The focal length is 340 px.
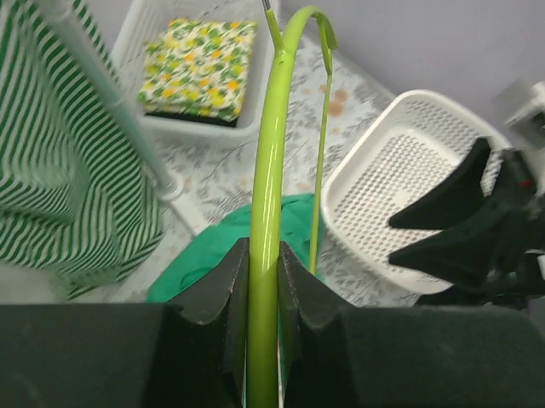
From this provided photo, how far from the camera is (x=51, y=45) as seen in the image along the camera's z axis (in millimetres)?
276

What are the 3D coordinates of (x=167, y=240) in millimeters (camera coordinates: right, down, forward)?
(-163, 56, 554)

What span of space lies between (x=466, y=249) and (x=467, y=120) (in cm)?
43.6

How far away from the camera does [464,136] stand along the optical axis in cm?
62.7

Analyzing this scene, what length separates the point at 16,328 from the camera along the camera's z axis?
1.26 inches

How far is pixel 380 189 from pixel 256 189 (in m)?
0.539

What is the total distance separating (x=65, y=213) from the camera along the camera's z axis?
1.141 ft

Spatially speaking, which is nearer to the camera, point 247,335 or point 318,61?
point 247,335

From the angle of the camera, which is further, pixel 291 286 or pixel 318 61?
pixel 318 61

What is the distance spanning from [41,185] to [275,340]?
25.9cm

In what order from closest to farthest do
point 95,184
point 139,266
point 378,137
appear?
point 95,184, point 139,266, point 378,137

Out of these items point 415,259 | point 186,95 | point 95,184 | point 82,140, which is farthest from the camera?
point 186,95

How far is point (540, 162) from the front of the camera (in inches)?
9.36

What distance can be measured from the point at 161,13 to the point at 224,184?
0.384 meters

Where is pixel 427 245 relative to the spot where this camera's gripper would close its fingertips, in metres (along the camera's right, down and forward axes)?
(0.144, 0.016, 0.144)

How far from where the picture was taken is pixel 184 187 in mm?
592

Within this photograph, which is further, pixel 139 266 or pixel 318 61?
pixel 318 61

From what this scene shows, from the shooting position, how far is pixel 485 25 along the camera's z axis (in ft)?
1.786

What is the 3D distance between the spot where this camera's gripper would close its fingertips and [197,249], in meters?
0.366

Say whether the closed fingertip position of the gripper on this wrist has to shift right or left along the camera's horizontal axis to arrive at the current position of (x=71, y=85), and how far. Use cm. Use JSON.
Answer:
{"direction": "left", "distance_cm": 18.3}

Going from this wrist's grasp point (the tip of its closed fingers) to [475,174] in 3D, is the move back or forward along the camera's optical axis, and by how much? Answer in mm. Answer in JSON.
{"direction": "forward", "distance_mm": 149}

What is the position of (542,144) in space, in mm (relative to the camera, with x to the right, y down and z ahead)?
(187, -43, 224)

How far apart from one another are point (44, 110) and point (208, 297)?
30.0 centimetres

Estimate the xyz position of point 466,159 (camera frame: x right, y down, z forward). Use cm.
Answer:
(18.2, -4.3, 30.1)

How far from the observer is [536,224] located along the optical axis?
0.241 meters

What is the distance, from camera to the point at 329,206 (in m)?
0.592

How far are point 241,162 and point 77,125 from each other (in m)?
0.311
